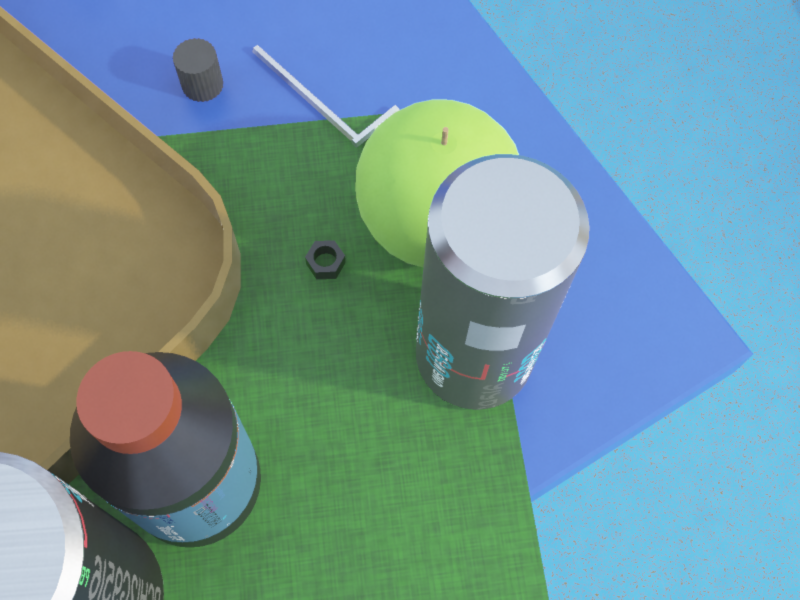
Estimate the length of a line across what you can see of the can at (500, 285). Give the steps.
Real size ≈ 5.2 cm
Opposite edges: (425, 251), (558, 311)
Size in pixels = sqrt((558 - 425)^2 + (311 - 251)^2) = 146 px
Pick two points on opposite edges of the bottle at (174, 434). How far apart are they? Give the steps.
Real size ≈ 5.4 cm
Opposite edges: (118, 510), (216, 379)
Size in pixels = sqrt((216 - 118)^2 + (510 - 379)^2) = 164 px
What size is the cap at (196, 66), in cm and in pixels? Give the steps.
Real size ≈ 3.0 cm
Opposite edges: (190, 39), (205, 100)
Size in pixels = sqrt((205 - 190)^2 + (100 - 39)^2) = 63 px
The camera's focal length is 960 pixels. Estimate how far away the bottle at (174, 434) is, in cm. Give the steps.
Distance from the camera = focal length * real size / size in pixels = 960 * 5.4 / 164 = 31.6 cm
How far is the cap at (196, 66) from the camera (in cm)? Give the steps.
Distance from the camera = focal length * real size / size in pixels = 960 * 3.0 / 63 = 45.7 cm
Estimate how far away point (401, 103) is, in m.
0.487
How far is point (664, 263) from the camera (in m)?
0.454
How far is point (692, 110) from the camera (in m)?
1.540
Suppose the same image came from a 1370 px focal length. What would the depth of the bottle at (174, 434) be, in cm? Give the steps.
Distance from the camera = focal length * real size / size in pixels = 1370 * 5.4 / 164 = 45.1 cm
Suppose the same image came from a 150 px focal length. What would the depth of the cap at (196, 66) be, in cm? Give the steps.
Distance from the camera = focal length * real size / size in pixels = 150 * 3.0 / 63 = 7.1 cm
